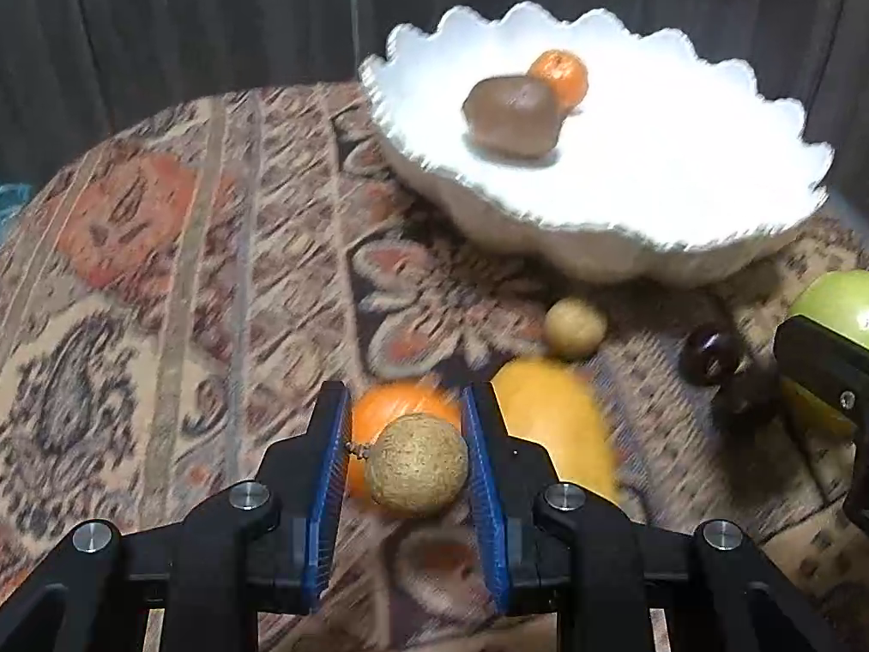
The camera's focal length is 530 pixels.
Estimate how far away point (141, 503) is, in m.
0.166
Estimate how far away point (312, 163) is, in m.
0.331
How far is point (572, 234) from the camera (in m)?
0.193
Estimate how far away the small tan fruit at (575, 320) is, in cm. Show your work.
Real span ≈ 2.6 cm
Edges: (575, 298), (575, 359)
Span in pixels = 359 − 298 = 61 px
Distance = focal length × real span ÷ span in pixels = 530 × 2.6 ÷ 61 = 22.6 cm
